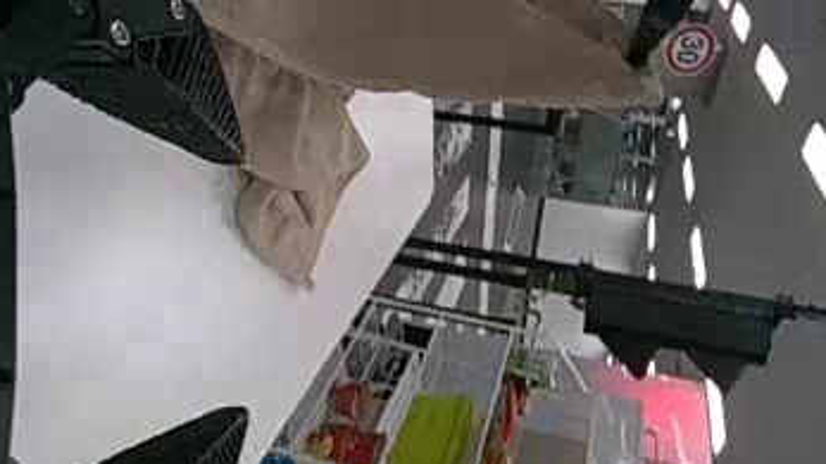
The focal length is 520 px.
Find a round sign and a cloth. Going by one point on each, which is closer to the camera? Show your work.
Round sign: at (693, 41), depth ≈ 494.4 cm
Cloth: at (305, 148), depth ≈ 44.4 cm
Comparison: 44.4 < 494.4
Closer: cloth
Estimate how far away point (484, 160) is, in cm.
537.2
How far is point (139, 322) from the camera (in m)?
0.359
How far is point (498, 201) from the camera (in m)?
6.765
